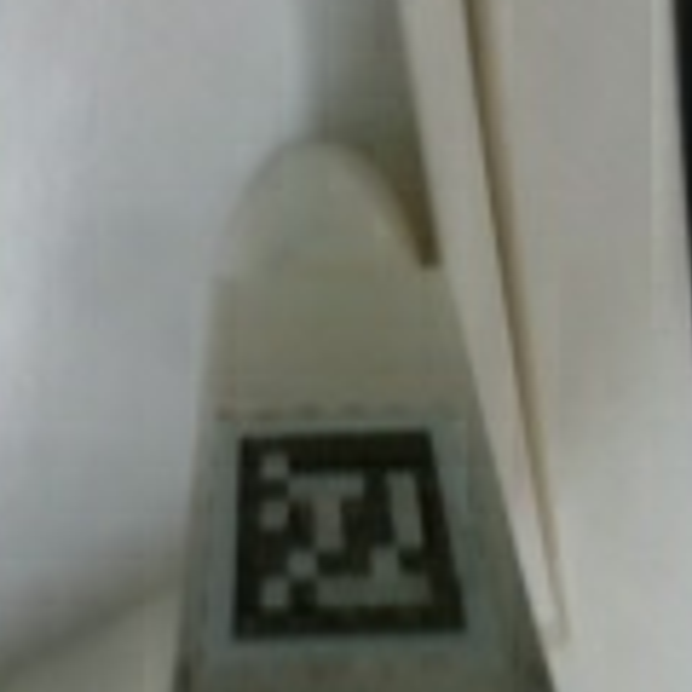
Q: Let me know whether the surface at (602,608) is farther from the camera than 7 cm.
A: Yes.
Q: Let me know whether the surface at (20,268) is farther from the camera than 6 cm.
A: Yes.
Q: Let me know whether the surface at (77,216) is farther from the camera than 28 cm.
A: No.
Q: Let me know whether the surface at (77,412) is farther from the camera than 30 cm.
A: No.
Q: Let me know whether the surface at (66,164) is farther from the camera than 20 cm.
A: No.
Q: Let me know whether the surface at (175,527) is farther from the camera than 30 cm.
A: No.
